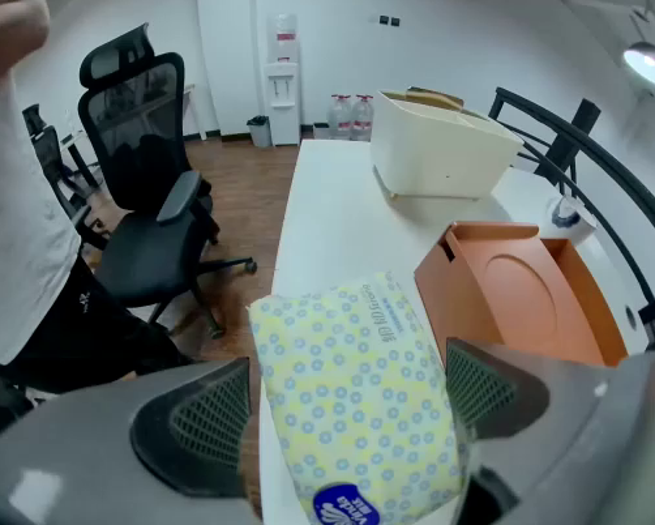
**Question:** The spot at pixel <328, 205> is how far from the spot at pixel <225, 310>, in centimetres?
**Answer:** 79.1 cm

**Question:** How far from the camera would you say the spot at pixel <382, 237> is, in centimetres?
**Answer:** 23.9 cm

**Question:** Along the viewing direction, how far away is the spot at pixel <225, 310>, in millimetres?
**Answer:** 837 mm

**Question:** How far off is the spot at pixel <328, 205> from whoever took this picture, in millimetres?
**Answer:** 268 mm

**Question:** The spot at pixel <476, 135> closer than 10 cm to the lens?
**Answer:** no

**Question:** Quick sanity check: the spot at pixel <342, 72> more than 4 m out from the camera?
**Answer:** no

